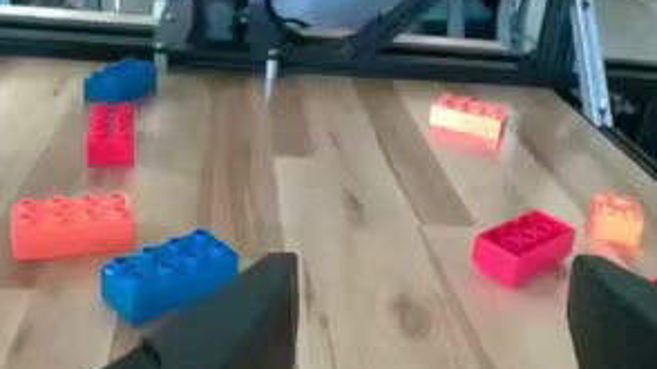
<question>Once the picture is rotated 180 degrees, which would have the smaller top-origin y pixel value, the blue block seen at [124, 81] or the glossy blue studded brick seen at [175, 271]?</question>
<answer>the glossy blue studded brick</answer>
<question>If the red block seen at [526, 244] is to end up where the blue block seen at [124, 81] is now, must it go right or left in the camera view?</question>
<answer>left</answer>
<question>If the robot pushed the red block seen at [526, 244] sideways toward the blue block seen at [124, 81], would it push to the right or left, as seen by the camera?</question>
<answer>left</answer>
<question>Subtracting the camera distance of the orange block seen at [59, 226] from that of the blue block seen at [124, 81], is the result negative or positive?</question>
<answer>positive</answer>
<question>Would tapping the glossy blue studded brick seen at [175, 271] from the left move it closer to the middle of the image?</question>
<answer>yes</answer>
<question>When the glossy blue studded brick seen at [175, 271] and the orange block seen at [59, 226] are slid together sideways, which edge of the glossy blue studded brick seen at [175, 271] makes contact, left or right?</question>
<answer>left</answer>
